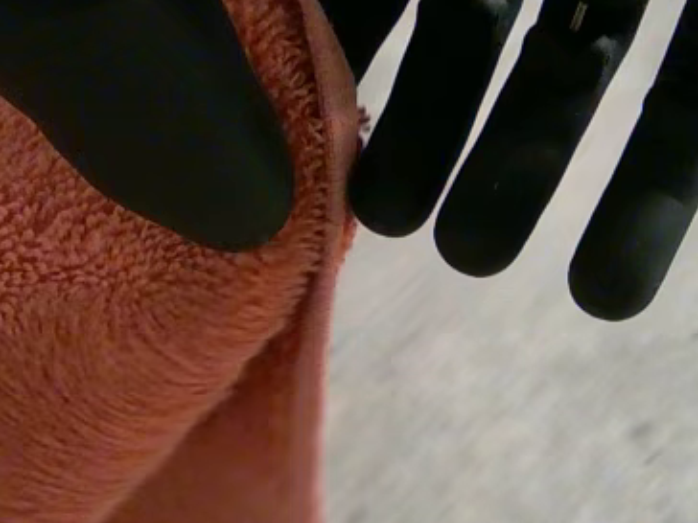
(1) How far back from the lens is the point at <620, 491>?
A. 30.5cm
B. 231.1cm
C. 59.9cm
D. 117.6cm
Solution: C.
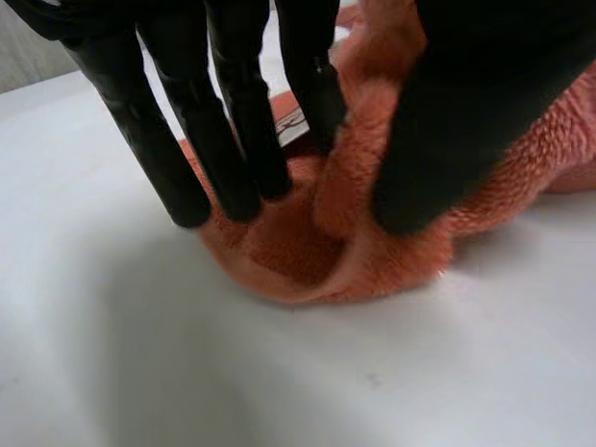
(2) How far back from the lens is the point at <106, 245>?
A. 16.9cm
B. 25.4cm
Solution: A.
